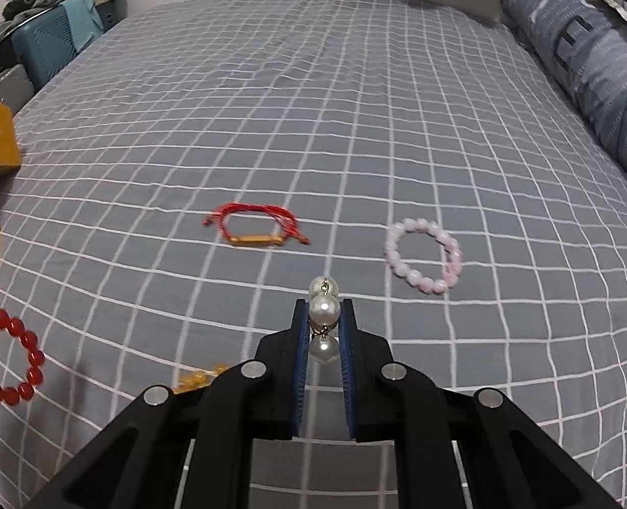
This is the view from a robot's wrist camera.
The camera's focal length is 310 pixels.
How far off is the spot at (268, 348) from whoever took this picture (centimeters)? Number only. 8.7
How far into the scene is the spot at (473, 100), counting from the camera (centimeters)? Number only. 46.6
dist the spot at (473, 100) to the spot at (215, 228) (centimeters)? Number only. 49.3
What's the z-distance of the spot at (215, 228) from the camera (centimeters)? Number only. 28.1
Judging by depth only, is the spot at (307, 244) nearer to the viewer than the spot at (78, 193)? yes
how far is it the spot at (449, 225) to the spot at (268, 348)
In centimeters, please. Number only. 25.1
